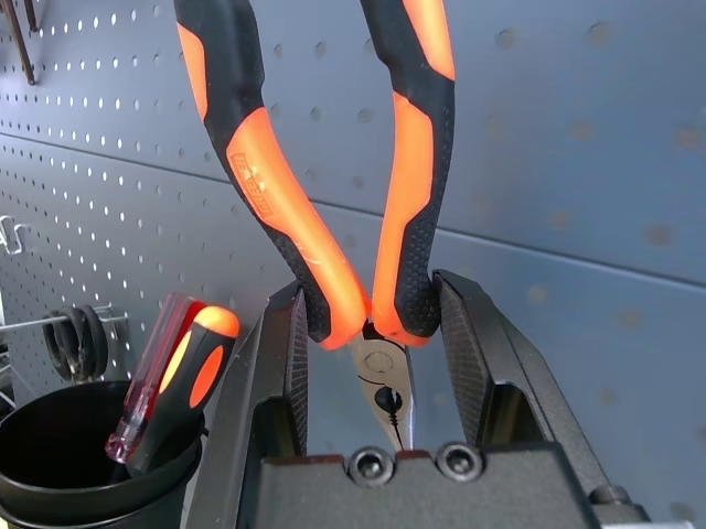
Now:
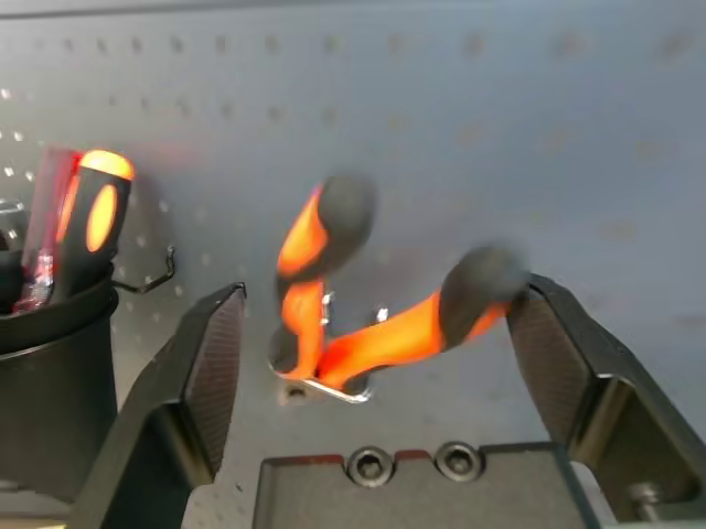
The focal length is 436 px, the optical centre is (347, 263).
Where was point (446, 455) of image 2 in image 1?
on the gripper
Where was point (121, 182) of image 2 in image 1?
[228, 342]
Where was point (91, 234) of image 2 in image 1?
[191, 390]
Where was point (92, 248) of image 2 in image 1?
[192, 404]
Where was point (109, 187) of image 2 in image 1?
[219, 349]
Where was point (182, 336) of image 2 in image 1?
on the gripper
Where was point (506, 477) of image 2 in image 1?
on the gripper
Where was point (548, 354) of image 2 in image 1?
on the gripper
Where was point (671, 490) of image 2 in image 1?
on the gripper
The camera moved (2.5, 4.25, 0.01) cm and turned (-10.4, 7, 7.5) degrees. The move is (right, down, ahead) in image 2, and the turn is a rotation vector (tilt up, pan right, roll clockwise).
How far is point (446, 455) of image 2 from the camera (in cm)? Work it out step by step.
In image 1: it moves with the camera, so can't triangulate
Estimated depth ≈ 6.3 cm
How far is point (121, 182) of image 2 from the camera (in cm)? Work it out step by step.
In image 1: (228, 342)
Lens distortion: small
With the camera's turn undone = (228, 342) rotated by (10.4, -7, -7.5) degrees = (178, 282)
Parallax in y = 282 - 182 = 100 px
Pixels from centre = 282 - 263 = 19 px
Depth = (focal length × move down - pixels from centre × move ahead) / parallax = (436 × 4.25 - 19 × 0.01) / 100 = (1853 - 0.19) / 100 = 1852.81 / 100 = 18.5 cm
